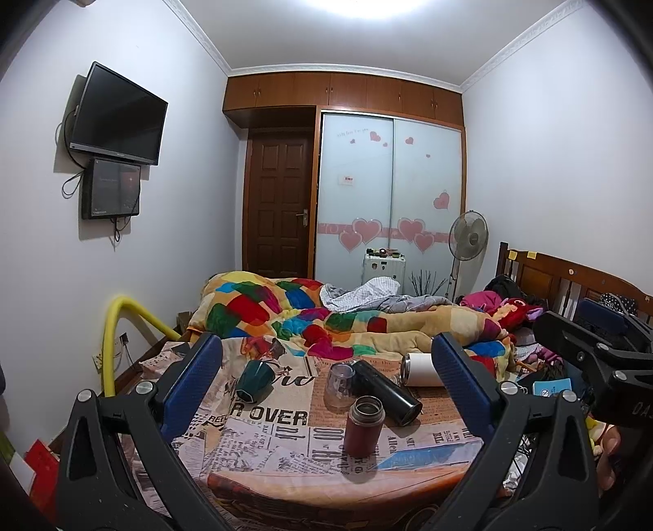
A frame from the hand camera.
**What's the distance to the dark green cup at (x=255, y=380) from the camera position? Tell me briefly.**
It's roughly 484 millimetres from the lens.

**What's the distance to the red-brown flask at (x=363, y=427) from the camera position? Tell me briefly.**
It's roughly 322 millimetres from the lens.

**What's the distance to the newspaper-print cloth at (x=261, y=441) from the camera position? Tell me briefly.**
It's roughly 374 millimetres from the lens.

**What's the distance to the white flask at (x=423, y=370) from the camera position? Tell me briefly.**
It's roughly 509 millimetres from the lens.

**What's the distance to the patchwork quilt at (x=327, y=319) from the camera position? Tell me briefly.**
It's roughly 1077 millimetres from the lens.

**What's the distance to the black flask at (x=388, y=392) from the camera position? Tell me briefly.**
It's roughly 455 millimetres from the lens.

